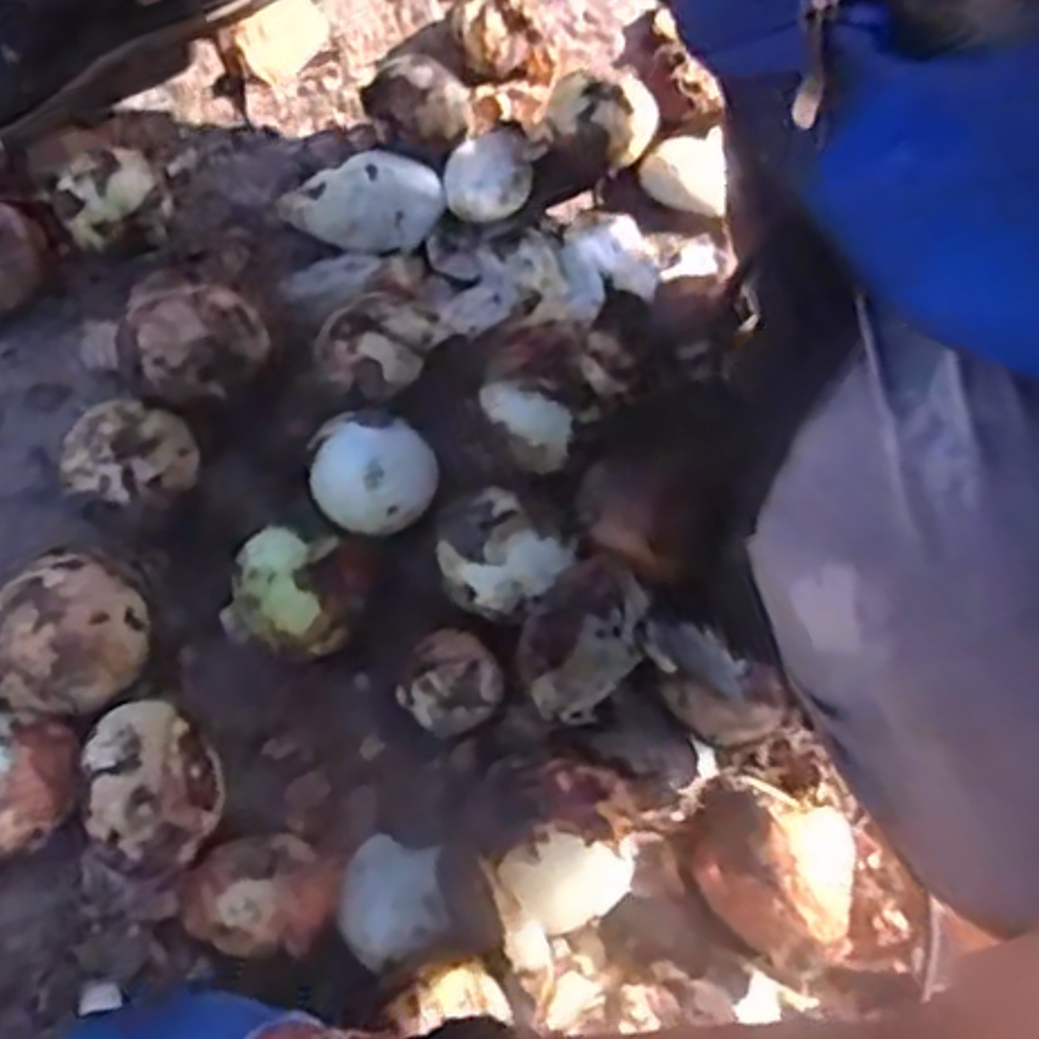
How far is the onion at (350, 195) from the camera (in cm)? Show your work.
Endpoints: (277, 204), (444, 204)
Real size ≈ 8.8 cm
Apparent size = 444 − 277 = 167 px
Focal length ≈ 1290 px
Distance = focal length × real size ÷ apparent size = 1290 × 8.8 ÷ 167 = 68.0 cm
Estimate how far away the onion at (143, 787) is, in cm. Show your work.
Endpoints: (152, 699), (152, 876)
Real size ≈ 7.4 cm
Apparent size = 876 − 699 = 177 px
Distance = focal length × real size ÷ apparent size = 1290 × 7.4 ÷ 177 = 53.9 cm
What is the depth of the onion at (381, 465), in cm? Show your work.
Endpoints: (308, 473), (439, 473)
Real size ≈ 6.2 cm
Apparent size = 439 − 308 = 131 px
Distance = focal length × real size ÷ apparent size = 1290 × 6.2 ÷ 131 = 61.1 cm
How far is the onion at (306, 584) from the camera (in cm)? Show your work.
Endpoints: (232, 575), (364, 609)
Real size ≈ 6.2 cm
Apparent size = √((364 − 232)² + (609 − 575)²) = 136 px
Distance = focal length × real size ÷ apparent size = 1290 × 6.2 ÷ 136 = 58.8 cm
